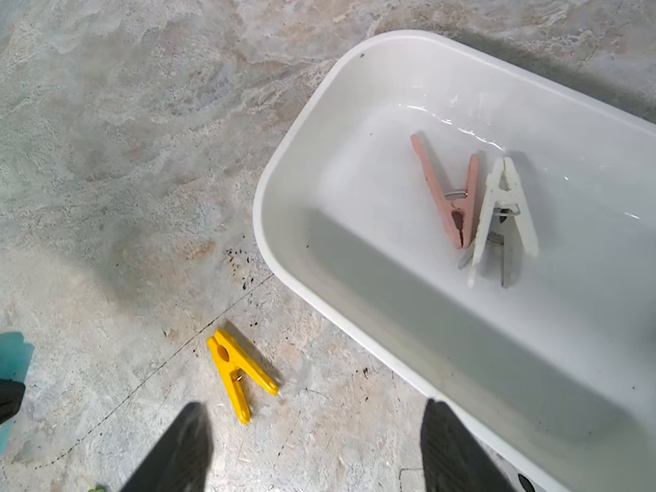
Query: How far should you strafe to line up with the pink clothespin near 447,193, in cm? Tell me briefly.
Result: Just about 9.5 centimetres to the right.
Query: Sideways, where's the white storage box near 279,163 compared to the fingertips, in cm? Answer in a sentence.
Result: My estimate is 1.7 centimetres to the left.
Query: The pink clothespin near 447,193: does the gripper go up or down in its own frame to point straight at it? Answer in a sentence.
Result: The gripper should go down.
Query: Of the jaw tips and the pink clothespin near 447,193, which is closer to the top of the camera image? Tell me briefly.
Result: The pink clothespin near 447,193 is closer to the top edge than the jaw tips.
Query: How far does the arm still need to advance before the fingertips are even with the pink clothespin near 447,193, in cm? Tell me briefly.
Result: The pink clothespin near 447,193: 18.5 centimetres.
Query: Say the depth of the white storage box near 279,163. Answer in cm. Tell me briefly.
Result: Roughly 24.4 centimetres from the viewpoint.
